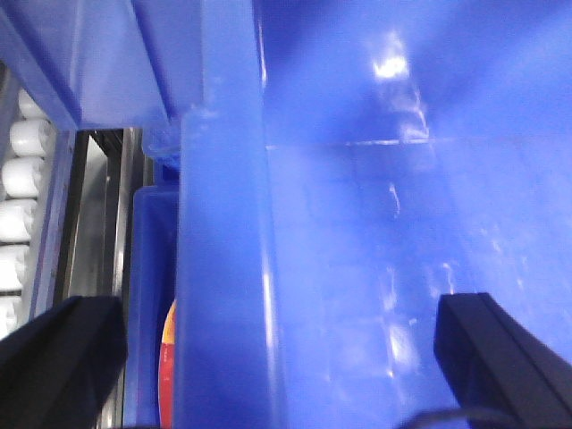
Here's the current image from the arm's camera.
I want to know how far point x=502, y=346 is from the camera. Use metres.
That's 0.088 metres.
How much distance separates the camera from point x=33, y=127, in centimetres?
It's about 37.1 centimetres away.
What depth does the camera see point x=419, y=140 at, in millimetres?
Its depth is about 312 millimetres.
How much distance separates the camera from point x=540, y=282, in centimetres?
28.7 centimetres from the camera.
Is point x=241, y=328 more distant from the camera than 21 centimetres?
no
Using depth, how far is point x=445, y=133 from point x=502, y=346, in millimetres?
Somewhere around 247 millimetres.
